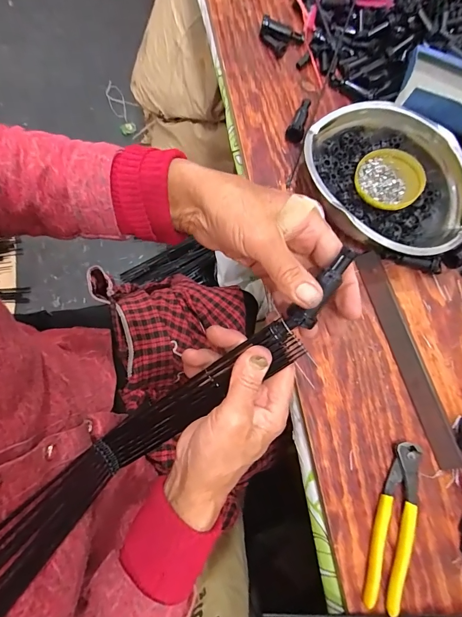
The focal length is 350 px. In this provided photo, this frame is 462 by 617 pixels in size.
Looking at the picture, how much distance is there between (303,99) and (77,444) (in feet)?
1.686

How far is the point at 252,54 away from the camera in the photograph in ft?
1.723

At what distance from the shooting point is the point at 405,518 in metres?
0.379

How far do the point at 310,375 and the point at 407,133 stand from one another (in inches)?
13.45

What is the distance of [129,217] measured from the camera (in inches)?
10.96

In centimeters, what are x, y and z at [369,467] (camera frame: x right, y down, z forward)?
(15.7, 18.0, 39.5)

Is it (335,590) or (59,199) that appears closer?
(59,199)

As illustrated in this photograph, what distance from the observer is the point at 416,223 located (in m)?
0.465

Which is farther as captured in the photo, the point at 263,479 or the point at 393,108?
the point at 263,479

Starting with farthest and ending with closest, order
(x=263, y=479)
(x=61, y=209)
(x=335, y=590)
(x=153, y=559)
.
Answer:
(x=263, y=479) > (x=335, y=590) > (x=61, y=209) > (x=153, y=559)

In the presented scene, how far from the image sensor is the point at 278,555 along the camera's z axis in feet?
3.457

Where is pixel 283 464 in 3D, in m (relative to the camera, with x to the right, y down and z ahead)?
(0.182, 0.539, 1.208)

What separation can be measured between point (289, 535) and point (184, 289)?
90.0 cm

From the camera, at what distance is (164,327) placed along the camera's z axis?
0.575m

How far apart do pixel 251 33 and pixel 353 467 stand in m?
0.623

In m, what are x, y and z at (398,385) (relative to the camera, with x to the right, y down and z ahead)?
(0.202, 0.094, 0.423)

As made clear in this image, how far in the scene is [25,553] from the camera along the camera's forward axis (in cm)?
20.4

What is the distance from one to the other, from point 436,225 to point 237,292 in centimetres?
34.4

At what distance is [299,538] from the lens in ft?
3.518

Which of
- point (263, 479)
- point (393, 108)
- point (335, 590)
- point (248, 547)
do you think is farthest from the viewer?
point (263, 479)

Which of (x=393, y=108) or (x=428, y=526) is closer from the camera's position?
(x=428, y=526)

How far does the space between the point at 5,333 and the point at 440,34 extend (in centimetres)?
66.9

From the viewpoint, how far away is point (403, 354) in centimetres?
42.3
